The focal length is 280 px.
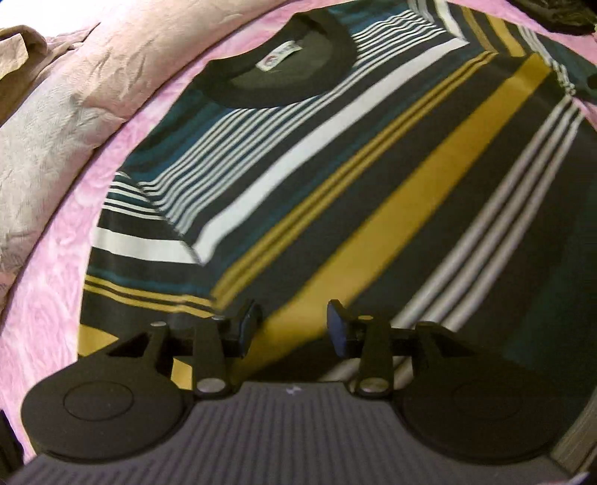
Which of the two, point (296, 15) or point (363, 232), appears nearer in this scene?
point (363, 232)

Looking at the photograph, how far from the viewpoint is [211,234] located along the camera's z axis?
0.658 feet

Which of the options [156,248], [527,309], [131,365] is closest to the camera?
[131,365]

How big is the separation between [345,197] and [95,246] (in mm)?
235

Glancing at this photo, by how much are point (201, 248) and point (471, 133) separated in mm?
239

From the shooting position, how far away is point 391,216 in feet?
0.58

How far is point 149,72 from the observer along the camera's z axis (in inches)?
9.54

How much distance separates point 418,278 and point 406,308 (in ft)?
0.07

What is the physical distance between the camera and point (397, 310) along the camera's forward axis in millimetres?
160

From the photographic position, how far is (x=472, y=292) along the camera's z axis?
0.15 m

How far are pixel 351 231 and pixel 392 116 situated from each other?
0.359 ft

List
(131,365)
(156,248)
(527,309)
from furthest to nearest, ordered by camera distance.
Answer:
(156,248)
(527,309)
(131,365)

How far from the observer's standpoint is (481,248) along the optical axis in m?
0.16

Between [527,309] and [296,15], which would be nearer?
[527,309]

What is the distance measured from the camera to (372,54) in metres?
0.23

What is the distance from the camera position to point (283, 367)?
0.16 meters

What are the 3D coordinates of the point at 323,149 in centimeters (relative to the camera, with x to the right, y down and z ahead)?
(1.9, -7.4, 20.3)

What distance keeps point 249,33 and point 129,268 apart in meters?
0.33

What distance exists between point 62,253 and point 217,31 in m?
0.33

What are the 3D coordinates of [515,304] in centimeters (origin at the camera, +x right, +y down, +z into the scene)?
(15.0, 4.1, 14.5)

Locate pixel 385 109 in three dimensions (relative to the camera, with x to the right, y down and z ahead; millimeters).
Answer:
(73, -115, 205)

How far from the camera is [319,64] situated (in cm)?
23.6

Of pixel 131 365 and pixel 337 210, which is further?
pixel 337 210
